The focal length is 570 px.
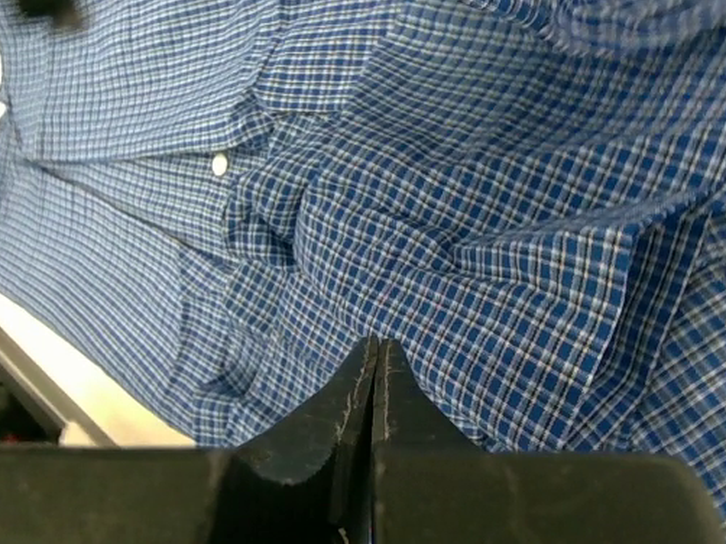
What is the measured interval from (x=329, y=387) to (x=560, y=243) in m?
0.096

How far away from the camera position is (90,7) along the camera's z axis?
0.433 metres

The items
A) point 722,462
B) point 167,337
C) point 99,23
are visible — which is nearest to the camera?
point 722,462

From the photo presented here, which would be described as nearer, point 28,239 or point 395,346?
point 395,346

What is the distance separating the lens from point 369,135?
235 millimetres

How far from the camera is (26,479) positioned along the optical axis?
34mm

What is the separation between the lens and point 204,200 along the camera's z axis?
1.138 ft

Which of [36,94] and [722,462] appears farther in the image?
[36,94]

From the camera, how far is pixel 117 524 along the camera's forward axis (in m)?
0.032

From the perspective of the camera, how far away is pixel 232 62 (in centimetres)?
31.9

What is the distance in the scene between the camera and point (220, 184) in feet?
1.112

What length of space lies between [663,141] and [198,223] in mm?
264

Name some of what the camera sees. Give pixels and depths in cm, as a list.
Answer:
- rumpled fabric (506, 125): 20.4 cm
- white button (220, 164): 34.1 cm

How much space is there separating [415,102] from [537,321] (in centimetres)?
10.4

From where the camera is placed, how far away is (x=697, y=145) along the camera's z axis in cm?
15.9

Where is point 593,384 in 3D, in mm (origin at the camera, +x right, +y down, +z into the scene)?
(76, 37, 180)

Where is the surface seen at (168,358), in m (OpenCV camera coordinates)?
(-0.115, 0.051, 0.344)

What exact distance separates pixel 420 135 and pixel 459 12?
51mm
